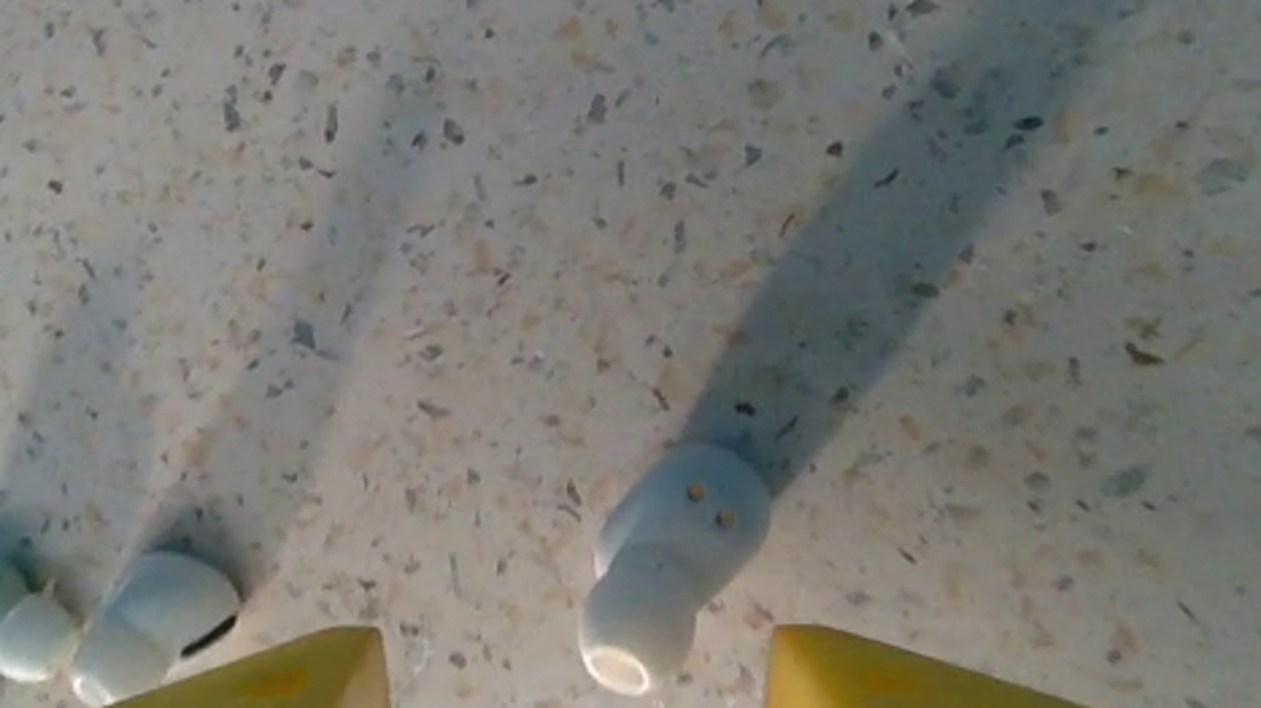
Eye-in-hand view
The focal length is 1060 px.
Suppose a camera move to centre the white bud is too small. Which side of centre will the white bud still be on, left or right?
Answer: left
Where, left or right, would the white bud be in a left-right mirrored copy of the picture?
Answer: right
